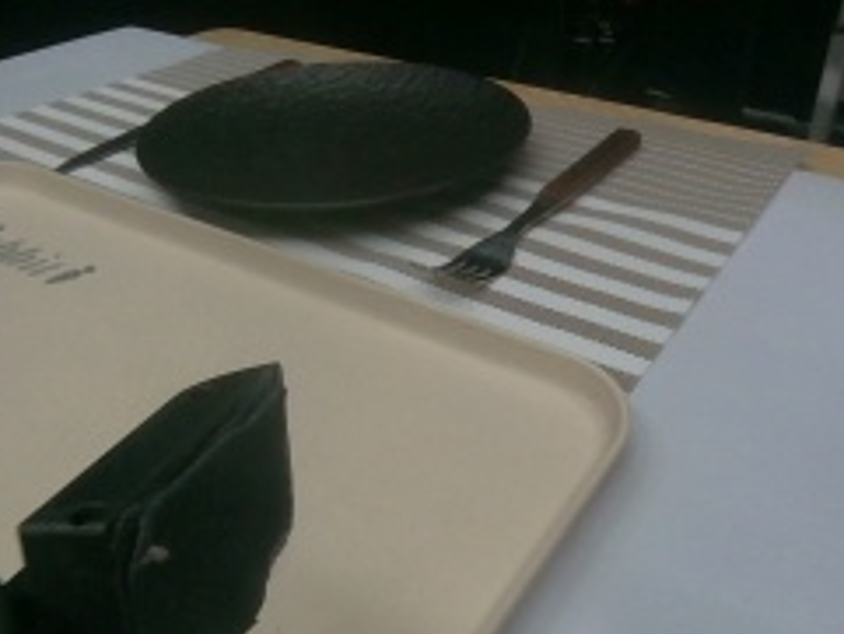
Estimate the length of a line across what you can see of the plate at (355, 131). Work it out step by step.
True size ≈ 20.1 cm
Edge pixels: (141, 136), (523, 136)
Size in pixels = 523 - 141 = 382 px
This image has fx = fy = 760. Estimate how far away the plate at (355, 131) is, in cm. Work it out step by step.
Depth = focal length × true size / size in pixels = 760 × 20.1 / 382 = 40.0 cm
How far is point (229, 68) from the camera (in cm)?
55.9
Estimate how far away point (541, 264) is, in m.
0.341
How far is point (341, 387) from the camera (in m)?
0.271
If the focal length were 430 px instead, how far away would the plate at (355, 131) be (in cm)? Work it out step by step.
Depth = focal length × true size / size in pixels = 430 × 20.1 / 382 = 22.6 cm
